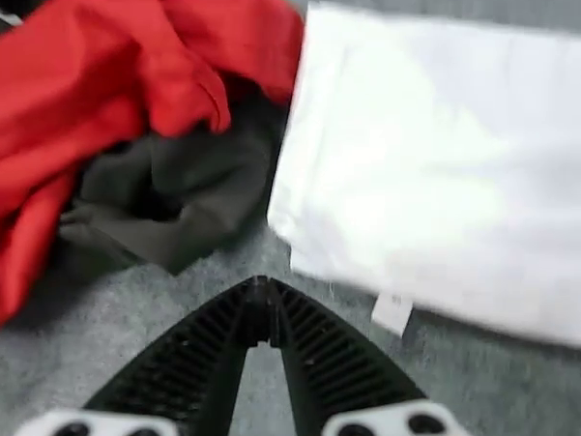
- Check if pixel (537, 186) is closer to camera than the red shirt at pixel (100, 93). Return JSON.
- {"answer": false}
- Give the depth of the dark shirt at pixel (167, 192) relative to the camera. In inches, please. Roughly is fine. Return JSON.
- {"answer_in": 8}
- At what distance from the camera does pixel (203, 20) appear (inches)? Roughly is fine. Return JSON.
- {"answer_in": 7}
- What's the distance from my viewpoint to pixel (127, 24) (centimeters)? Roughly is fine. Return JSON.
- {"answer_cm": 16}
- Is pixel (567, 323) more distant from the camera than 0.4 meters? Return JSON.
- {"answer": false}
